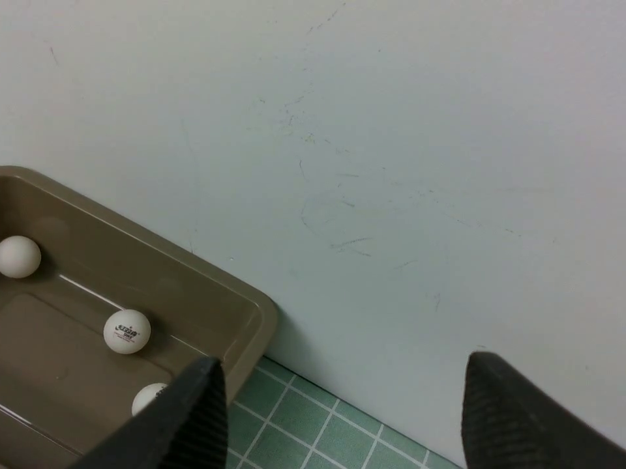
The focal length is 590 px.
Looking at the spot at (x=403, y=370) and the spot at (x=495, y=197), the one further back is the spot at (x=403, y=370).
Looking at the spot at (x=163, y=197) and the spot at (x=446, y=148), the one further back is the spot at (x=163, y=197).
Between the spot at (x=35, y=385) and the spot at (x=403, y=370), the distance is 31.2 cm.
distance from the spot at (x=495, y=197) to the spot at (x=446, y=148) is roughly 4.2 cm
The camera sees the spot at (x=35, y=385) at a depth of 50.8 cm.
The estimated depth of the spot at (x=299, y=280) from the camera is 48.4 cm.
